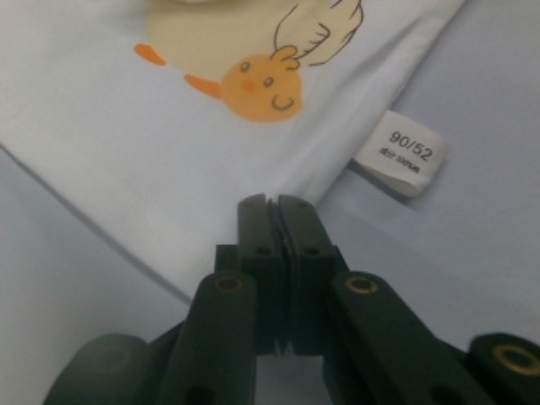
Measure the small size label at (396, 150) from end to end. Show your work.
Physical size ≈ 2.3 cm
Endpoints: (372, 133), (434, 177)
Size in pixels = √((434 - 372)² + (177 - 133)²) = 76 px
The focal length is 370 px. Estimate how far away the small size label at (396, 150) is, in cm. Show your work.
Depth = focal length × physical size / size in pixels = 370 × 2.3 / 76 = 11.2 cm
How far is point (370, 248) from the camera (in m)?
0.11
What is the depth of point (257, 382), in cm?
8.4
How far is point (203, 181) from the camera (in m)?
0.10
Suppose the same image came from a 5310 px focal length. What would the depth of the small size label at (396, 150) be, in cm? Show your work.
Depth = focal length × physical size / size in pixels = 5310 × 2.3 / 76 = 160.7 cm
